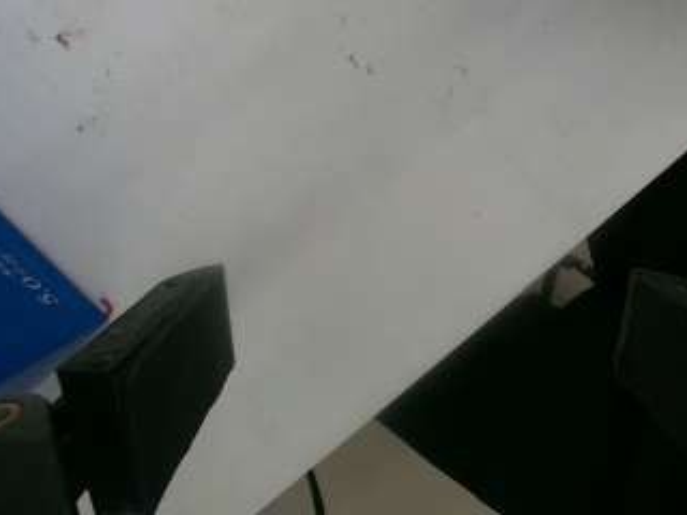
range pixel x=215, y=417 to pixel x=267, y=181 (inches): 5
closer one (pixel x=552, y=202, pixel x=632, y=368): pixel x=632, y=368
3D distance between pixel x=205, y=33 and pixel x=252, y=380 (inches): 7
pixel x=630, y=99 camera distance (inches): 10
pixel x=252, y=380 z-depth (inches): 11
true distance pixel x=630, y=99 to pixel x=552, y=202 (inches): 3
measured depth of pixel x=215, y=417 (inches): 11
